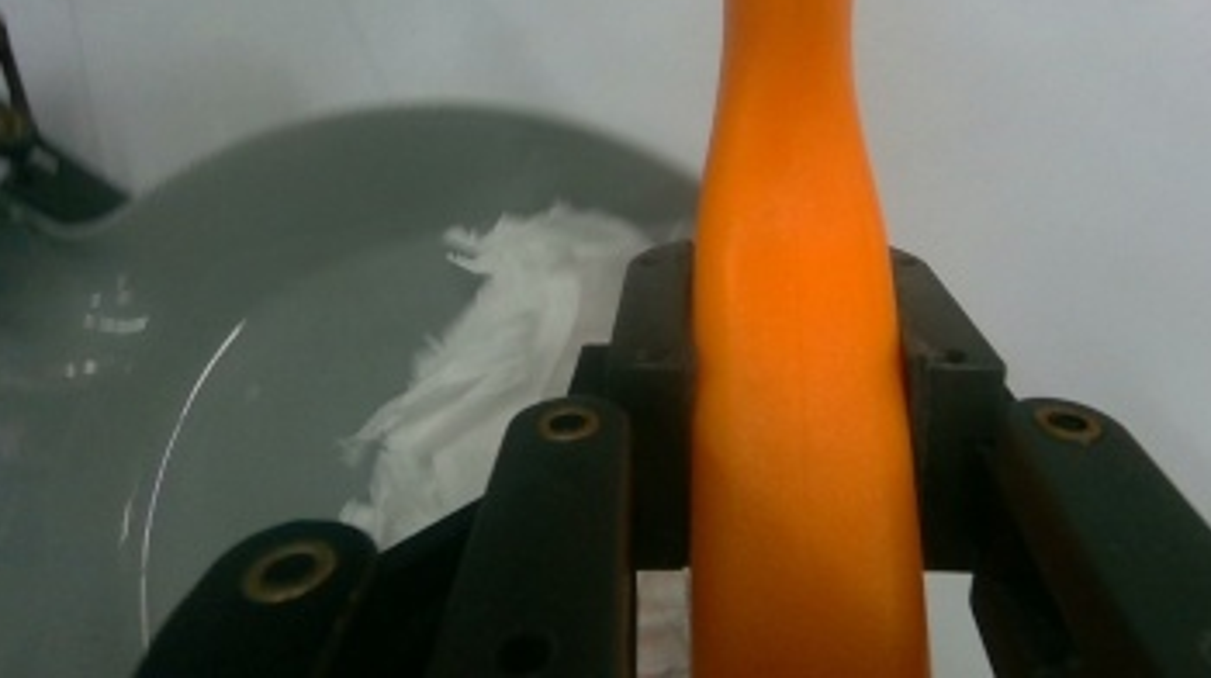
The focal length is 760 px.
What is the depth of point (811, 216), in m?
0.09
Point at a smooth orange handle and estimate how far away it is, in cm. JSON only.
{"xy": [804, 527], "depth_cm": 7.1}
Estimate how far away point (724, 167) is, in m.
0.10
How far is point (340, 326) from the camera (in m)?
0.20
